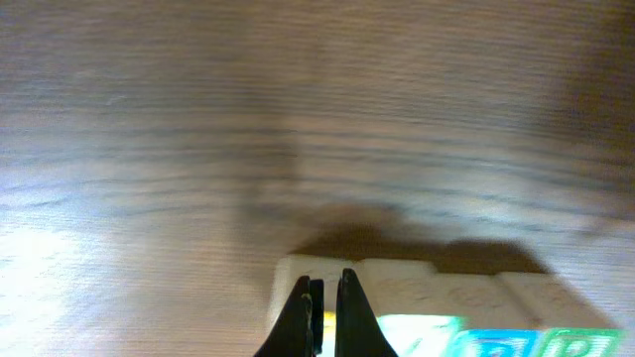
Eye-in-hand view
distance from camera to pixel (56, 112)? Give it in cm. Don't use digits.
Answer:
Ten centimetres
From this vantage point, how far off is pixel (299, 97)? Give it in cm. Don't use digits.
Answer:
Eleven centimetres
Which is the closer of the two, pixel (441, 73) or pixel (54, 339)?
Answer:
Pixel (441, 73)
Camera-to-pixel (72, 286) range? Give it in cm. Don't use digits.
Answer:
Twelve centimetres
